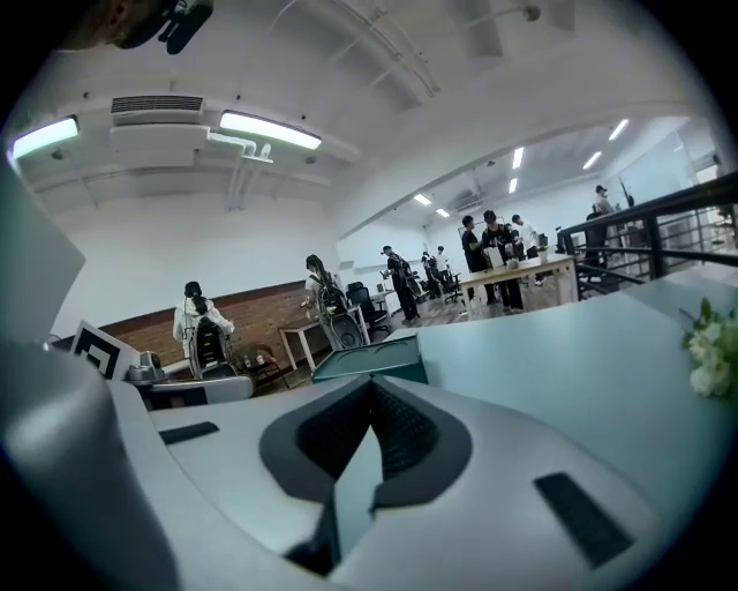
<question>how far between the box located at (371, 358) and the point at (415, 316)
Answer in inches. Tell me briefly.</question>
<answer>distance from the box located at (371, 358) to the point at (415, 316) is roughly 135.5 inches</answer>
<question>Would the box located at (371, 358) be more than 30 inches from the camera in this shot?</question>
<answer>No</answer>
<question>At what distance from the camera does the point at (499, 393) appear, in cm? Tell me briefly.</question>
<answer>Looking through the camera, the point at (499, 393) is about 22.4 centimetres away.</answer>
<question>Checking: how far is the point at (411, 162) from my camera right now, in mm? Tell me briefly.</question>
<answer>The estimated depth of the point at (411, 162) from the camera is 2203 millimetres.</answer>
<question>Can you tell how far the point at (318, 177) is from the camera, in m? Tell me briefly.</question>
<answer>In camera coordinates, the point at (318, 177) has a depth of 2.935 metres.</answer>
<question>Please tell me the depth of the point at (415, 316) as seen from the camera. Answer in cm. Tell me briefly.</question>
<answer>The point at (415, 316) is at a depth of 365.2 centimetres.</answer>
